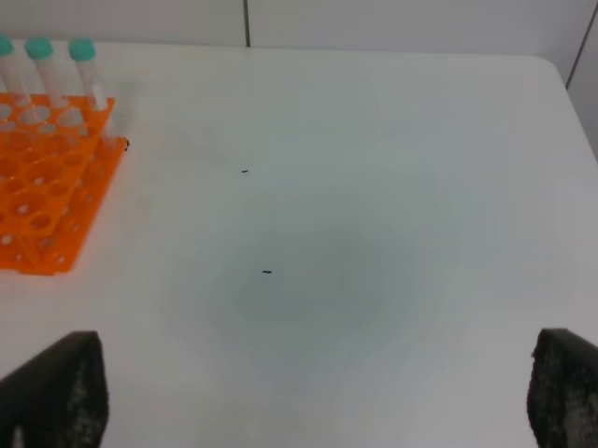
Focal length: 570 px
Between the surface at (x=496, y=313) and the surface at (x=117, y=135), the nearer to the camera turns out to be the surface at (x=496, y=313).
The distance from the camera to the surface at (x=35, y=231) is 0.424 meters.
Measured in 3D, the distance from the surface at (x=35, y=231) to the surface at (x=93, y=261) is 0.056 meters.
